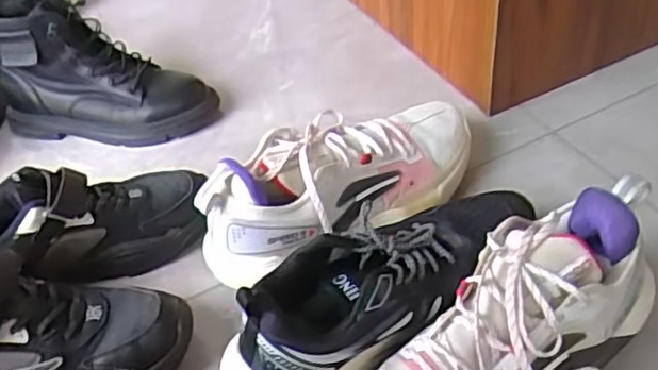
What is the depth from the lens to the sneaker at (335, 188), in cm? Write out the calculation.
Edge pixels: (202, 242), (468, 125)
Actual span parallel to the image plane ≈ 27.3 cm
Span in pixels = sqrt((468 - 202)^2 + (242 - 125)^2) = 291 px
Focal length ≈ 680 px
Depth = focal length * actual span / span in pixels = 680 * 27.3 / 291 = 63.8 cm
